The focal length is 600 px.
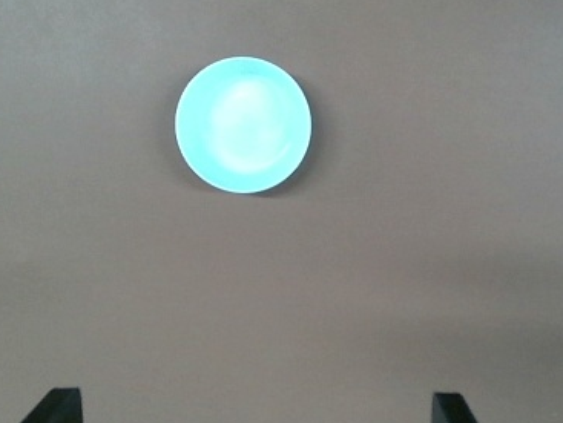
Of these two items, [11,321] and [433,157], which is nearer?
[433,157]

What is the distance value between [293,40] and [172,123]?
0.455 feet

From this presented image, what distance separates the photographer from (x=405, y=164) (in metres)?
0.561

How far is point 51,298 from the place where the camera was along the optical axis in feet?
1.976

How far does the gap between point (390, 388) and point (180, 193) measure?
28.5 centimetres

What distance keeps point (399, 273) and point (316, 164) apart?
0.134 metres

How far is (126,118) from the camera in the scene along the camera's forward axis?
22.37 inches

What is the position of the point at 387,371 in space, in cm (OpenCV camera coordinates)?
(10.6, 16.0, 59.6)

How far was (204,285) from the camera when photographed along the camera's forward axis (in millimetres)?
591

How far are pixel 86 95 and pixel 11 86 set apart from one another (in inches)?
2.88

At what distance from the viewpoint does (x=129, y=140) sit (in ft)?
1.875

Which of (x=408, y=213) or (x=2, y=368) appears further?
(x=2, y=368)

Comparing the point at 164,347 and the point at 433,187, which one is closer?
the point at 433,187

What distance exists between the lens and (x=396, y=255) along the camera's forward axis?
0.576m

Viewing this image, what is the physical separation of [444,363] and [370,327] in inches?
3.27

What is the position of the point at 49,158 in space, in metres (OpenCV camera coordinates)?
(-0.224, -0.051, 0.579)

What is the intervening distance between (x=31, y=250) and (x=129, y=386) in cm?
16.9

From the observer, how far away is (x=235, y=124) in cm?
55.8

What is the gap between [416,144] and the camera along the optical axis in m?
0.557

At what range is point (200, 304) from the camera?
0.595 meters

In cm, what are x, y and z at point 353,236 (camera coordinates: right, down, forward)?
(7.0, 2.4, 57.5)
